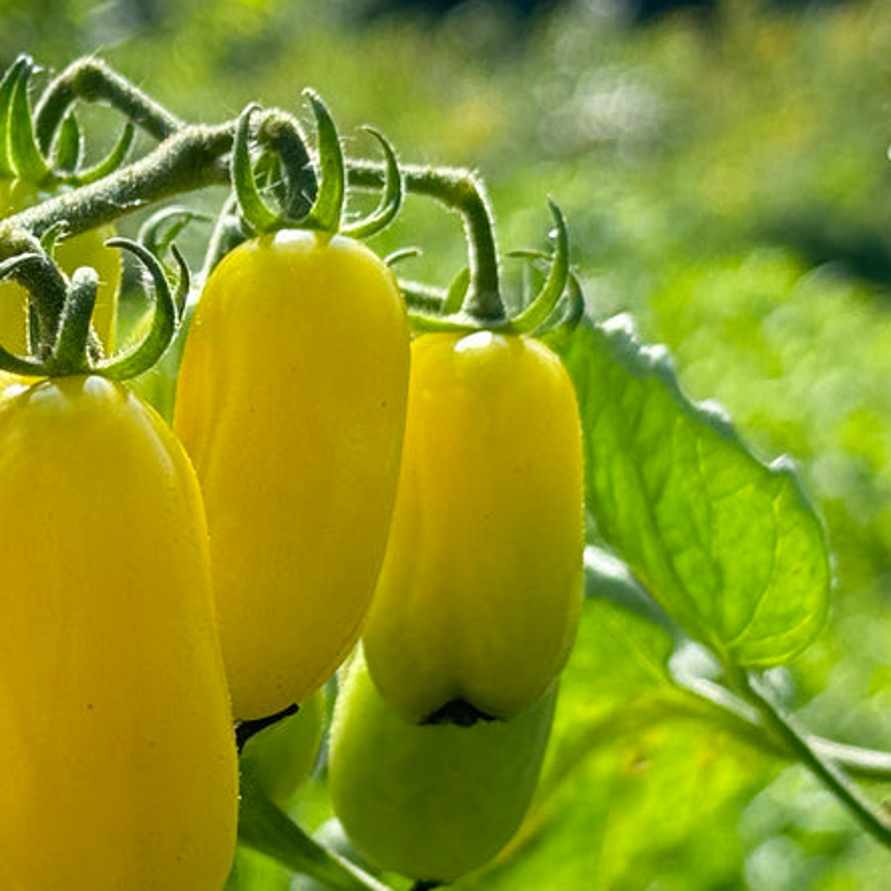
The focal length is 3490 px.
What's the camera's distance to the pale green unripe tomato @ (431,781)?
The camera is 15.9 in from the pale green unripe tomato @ (431,781).
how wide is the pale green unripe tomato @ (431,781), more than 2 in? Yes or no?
No
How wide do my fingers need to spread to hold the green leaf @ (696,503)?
Looks like 0.9 in.
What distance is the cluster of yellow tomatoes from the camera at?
The camera is 13.0 in from the cluster of yellow tomatoes.
